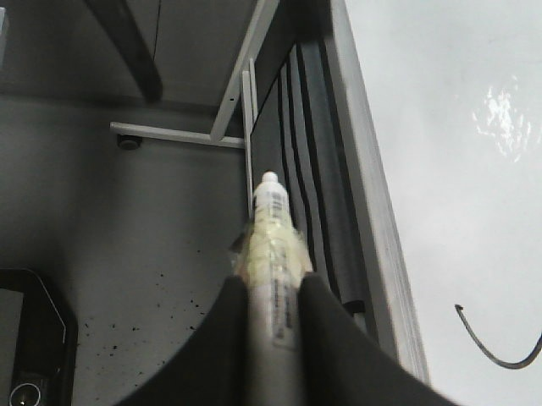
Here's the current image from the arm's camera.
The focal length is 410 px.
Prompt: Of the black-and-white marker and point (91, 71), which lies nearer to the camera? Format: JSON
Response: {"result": "black-and-white marker"}

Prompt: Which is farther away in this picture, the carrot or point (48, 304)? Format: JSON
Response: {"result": null}

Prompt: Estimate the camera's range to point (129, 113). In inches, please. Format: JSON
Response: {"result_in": 47.4}

